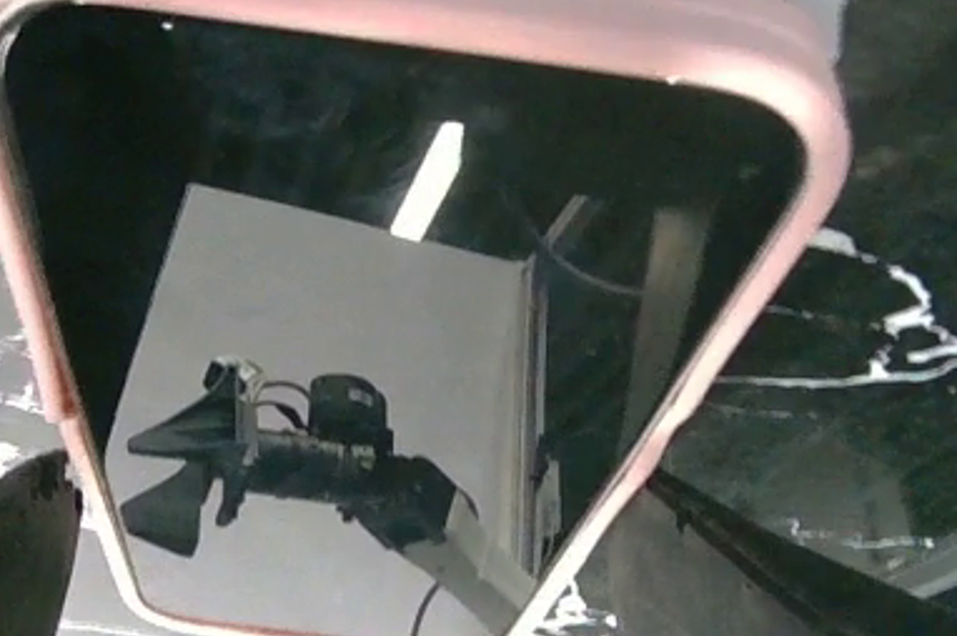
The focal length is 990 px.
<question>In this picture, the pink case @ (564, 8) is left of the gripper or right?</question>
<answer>Right</answer>
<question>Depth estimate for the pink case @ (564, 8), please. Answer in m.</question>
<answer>0.074 m</answer>
